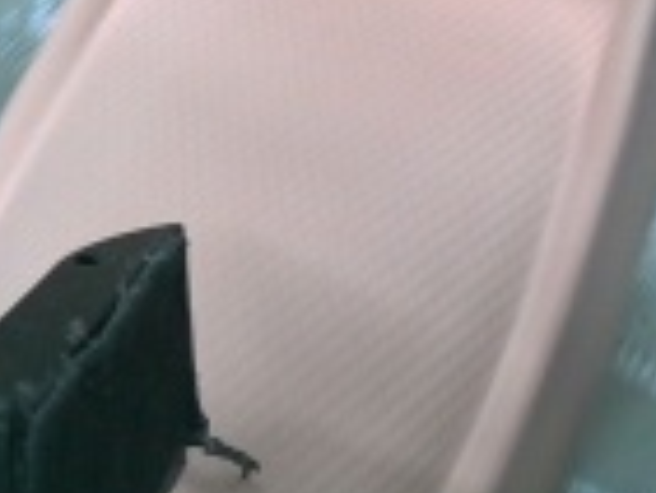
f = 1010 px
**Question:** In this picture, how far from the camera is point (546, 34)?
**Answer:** ~18.4 cm.

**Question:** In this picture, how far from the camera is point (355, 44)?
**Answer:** ~19.0 cm.

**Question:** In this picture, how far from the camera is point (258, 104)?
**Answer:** ~18.8 cm.

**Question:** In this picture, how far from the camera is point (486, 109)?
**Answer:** ~18.0 cm.

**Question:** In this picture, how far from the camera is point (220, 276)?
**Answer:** ~17.5 cm.

